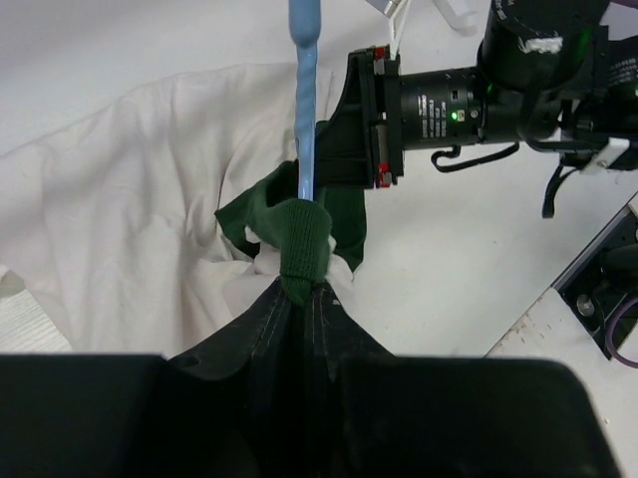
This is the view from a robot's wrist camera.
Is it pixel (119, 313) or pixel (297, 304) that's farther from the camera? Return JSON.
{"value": "pixel (119, 313)"}
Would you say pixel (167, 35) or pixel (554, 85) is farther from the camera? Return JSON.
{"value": "pixel (167, 35)"}
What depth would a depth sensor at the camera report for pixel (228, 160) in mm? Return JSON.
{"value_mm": 443}
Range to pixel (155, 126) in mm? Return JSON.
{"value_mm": 429}
